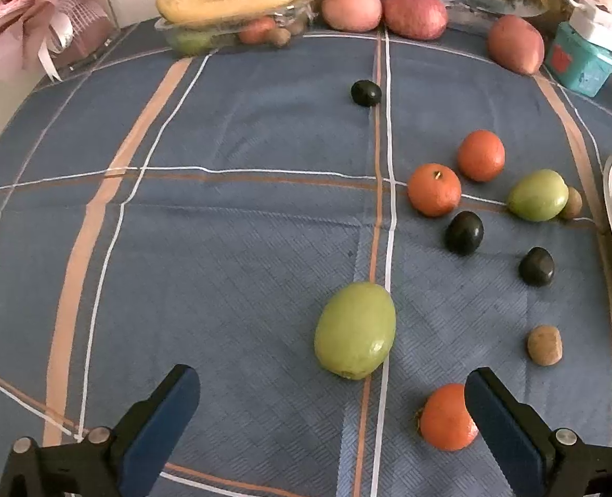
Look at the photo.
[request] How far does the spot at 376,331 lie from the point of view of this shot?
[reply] 14.7cm.
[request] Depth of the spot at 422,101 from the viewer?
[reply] 25.6cm.
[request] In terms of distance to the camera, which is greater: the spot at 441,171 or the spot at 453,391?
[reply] The spot at 441,171.
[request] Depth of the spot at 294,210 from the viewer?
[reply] 21.3cm.
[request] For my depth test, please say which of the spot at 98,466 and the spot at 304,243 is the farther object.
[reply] The spot at 304,243.
